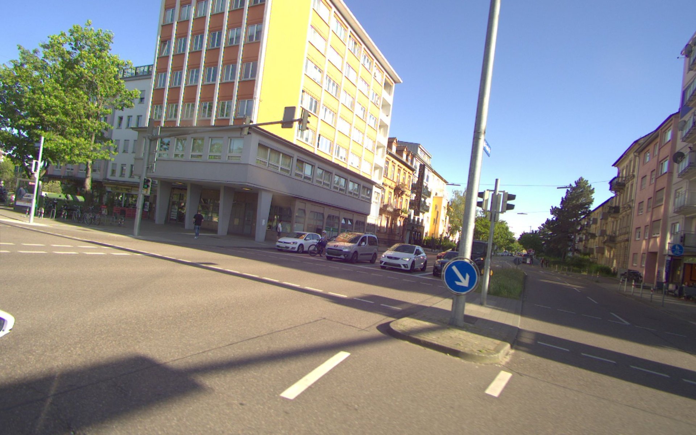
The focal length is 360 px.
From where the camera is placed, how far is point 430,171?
70.4 metres

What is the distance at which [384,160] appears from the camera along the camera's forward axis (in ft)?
161

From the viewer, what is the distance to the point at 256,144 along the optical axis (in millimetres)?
26473

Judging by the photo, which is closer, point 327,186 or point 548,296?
point 548,296

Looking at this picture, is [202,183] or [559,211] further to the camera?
[559,211]

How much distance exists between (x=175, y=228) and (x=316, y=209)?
12.9 m

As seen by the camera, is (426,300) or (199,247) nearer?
(426,300)

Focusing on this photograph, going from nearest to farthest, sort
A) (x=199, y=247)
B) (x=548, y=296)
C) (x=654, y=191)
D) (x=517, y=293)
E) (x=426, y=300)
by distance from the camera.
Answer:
(x=426, y=300) → (x=517, y=293) → (x=548, y=296) → (x=199, y=247) → (x=654, y=191)

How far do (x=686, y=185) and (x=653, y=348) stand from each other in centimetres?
2969

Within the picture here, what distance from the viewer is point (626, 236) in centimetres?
4493

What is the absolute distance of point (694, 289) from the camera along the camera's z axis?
23694 mm

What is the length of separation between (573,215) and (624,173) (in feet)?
35.5

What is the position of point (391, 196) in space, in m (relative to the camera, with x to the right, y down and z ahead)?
(6.23, -4.44, 53.45)

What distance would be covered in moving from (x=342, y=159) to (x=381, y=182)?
11.2 m

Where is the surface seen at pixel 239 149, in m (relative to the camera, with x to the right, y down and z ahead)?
(-8.32, -5.70, 27.08)

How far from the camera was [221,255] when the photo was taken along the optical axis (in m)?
15.3

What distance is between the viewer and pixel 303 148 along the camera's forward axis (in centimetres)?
3246

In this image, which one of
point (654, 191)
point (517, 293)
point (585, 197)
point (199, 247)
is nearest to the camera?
point (517, 293)

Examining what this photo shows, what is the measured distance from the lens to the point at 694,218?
91.5 ft

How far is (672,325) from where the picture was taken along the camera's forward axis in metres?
12.4

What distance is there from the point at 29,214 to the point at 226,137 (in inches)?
500

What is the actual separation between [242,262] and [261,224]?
15.3 meters

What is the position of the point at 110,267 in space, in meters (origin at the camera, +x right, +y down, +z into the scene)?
(-5.65, 0.91, 8.45)
